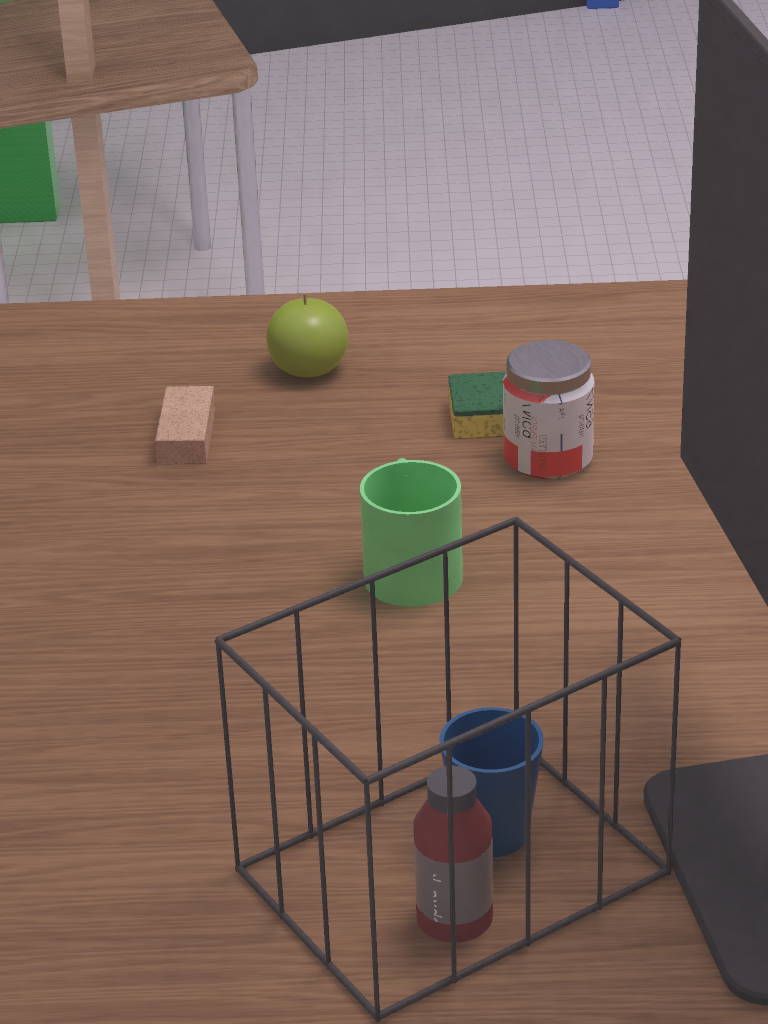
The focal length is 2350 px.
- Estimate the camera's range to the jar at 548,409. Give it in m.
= 1.87
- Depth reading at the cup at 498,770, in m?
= 1.48
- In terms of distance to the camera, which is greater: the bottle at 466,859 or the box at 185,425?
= box
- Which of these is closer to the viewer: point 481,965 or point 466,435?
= point 481,965
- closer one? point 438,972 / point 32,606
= point 438,972
